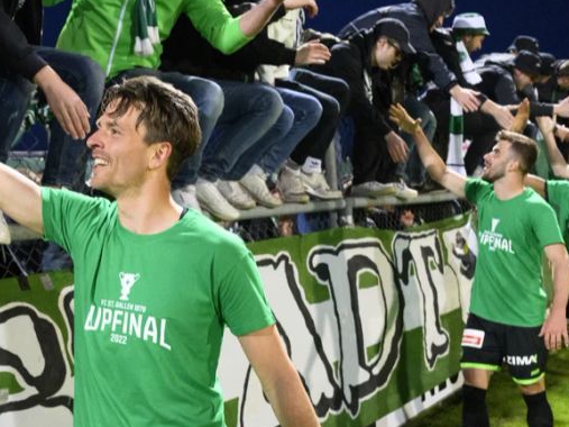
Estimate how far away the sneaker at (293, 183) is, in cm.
537.1
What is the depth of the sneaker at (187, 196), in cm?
426.6
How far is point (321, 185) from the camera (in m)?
5.570
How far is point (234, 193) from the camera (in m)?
4.641
